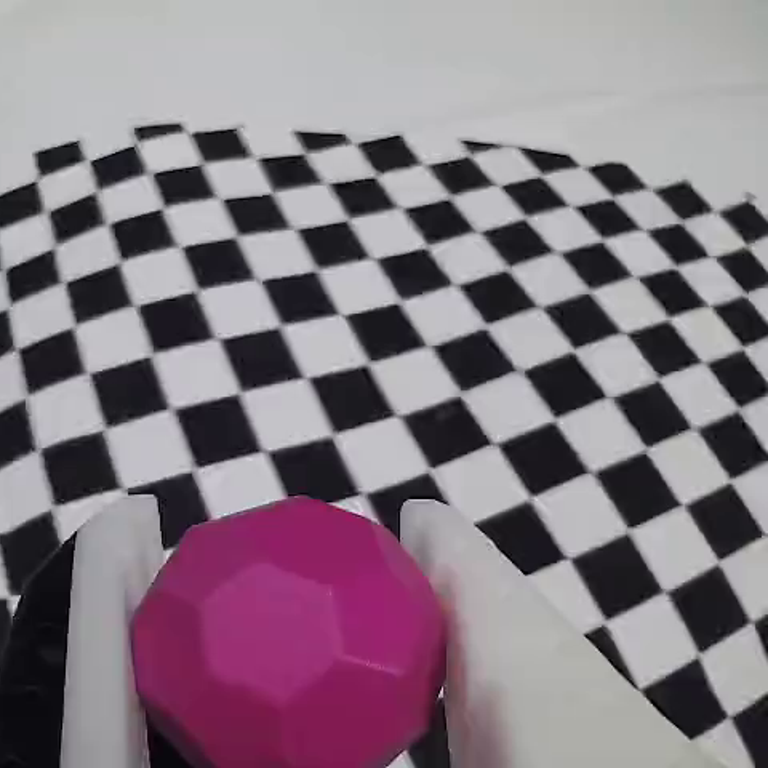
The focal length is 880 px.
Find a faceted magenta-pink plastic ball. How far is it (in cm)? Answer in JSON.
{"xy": [290, 624], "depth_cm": 8.1}
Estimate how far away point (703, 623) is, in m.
0.20
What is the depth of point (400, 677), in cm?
8.1
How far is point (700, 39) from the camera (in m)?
0.40
